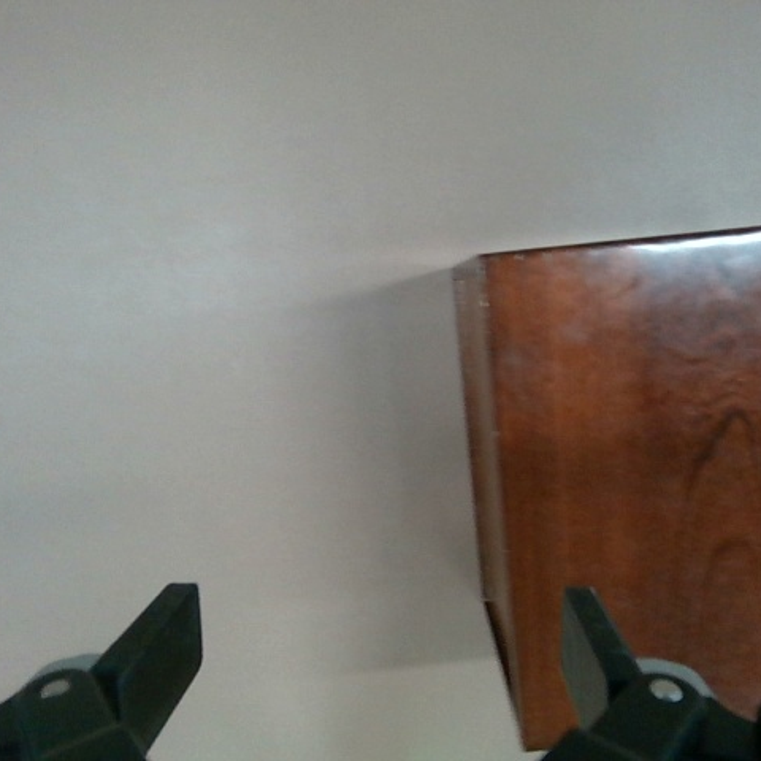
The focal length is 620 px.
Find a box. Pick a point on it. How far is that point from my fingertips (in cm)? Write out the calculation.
Where the fingertips would meet: pixel (380, 619), depth ≈ 16.4 cm
Box: pixel (682, 458), depth ≈ 40.1 cm
Forward = object depth - fingertip depth = 40.1 - 16.4 = 23.7 cm
Right of the fingertips ≈ 18.3 cm
Down from the fingertips ≈ -1.5 cm
Total distance = √(forward² + right² + down²) = √(23.7² + 18.3² + (-1.5)²) = 30.0 cm
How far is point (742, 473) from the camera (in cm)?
40.3
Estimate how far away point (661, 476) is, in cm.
40.2
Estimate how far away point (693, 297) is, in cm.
38.5
